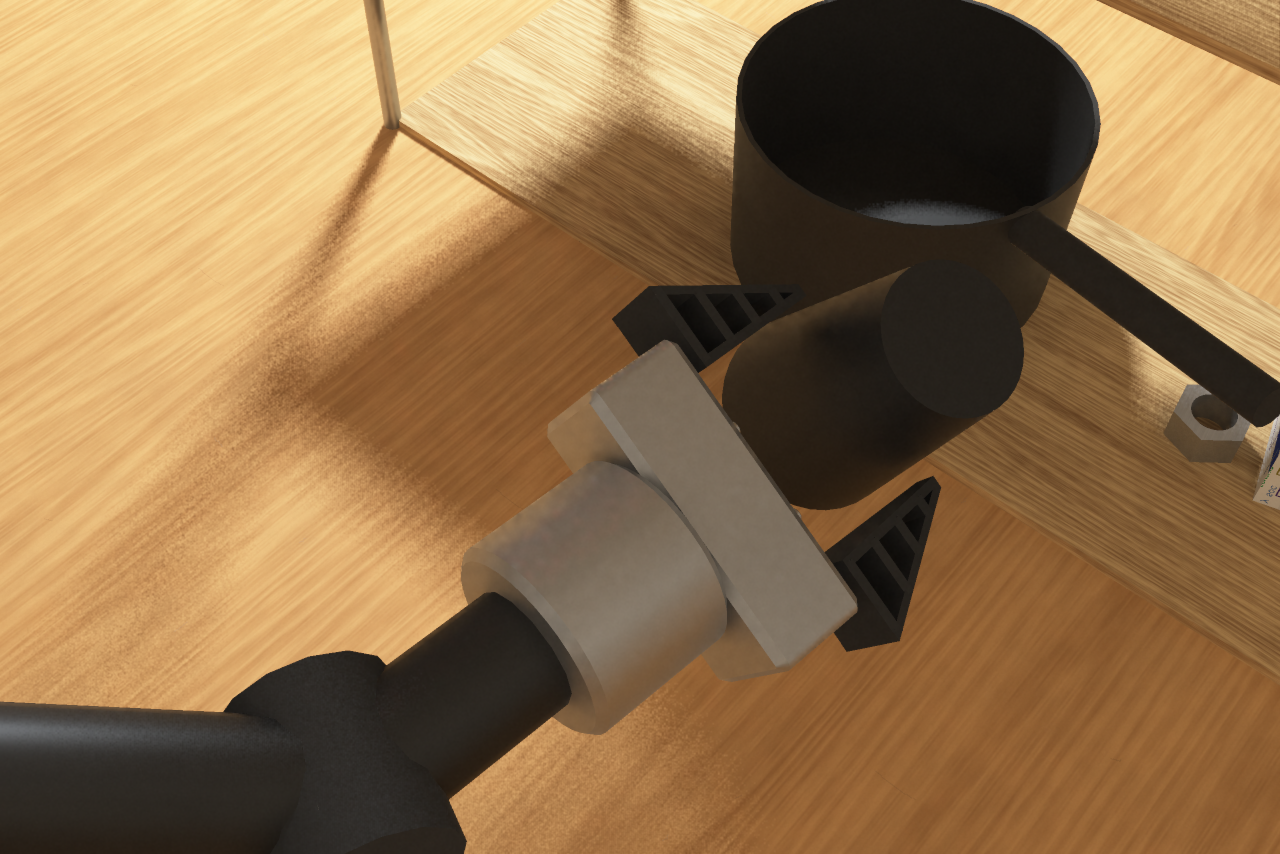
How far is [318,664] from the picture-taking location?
0.42 meters

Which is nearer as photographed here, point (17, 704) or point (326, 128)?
point (17, 704)

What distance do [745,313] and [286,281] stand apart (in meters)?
0.48

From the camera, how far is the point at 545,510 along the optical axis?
0.45 meters

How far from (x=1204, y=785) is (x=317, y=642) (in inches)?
17.24

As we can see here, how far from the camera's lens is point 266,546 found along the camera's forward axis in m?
0.79

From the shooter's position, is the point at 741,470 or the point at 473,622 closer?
the point at 473,622

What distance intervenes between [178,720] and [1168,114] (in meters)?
0.82

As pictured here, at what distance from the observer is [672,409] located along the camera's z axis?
0.47 m

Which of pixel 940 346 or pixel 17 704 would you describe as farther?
pixel 940 346

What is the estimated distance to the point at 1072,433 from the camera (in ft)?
2.73

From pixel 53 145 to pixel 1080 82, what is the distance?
646mm

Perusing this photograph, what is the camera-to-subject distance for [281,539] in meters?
0.79

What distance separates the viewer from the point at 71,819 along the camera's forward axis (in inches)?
14.55

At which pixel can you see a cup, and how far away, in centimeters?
[873, 380], 47.8 centimeters

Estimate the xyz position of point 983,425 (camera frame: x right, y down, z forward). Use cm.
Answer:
(19.2, -0.1, 83.6)

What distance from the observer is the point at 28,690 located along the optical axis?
0.74m

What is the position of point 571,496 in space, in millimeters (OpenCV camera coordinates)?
(-21, 21, 455)
